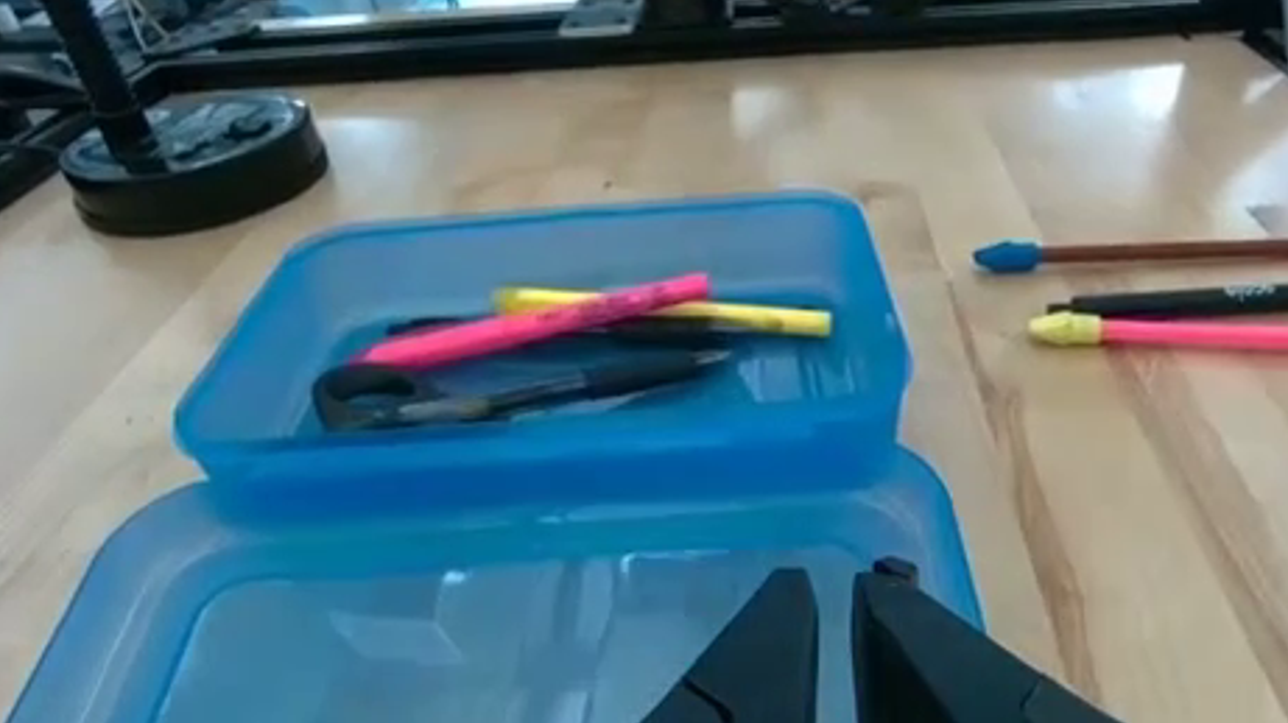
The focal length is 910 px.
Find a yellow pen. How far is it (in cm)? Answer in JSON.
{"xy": [515, 300], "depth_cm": 34.7}
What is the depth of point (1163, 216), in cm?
39.6
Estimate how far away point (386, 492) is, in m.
0.250
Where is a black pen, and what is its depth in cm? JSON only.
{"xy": [1241, 300], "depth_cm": 33.1}
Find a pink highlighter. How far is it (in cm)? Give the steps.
Pixel: (428, 347)
Edges: (365, 362), (709, 288)
Span in pixels = √((709 - 365)² + (362 - 288)²) = 352 px
Physical span ≈ 12.7 cm
Distance = focal length × physical span / span in pixels = 910 × 12.7 / 352 = 32.8 cm
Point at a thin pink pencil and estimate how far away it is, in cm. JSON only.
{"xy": [1079, 330], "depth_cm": 32.2}
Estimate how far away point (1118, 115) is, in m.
0.486
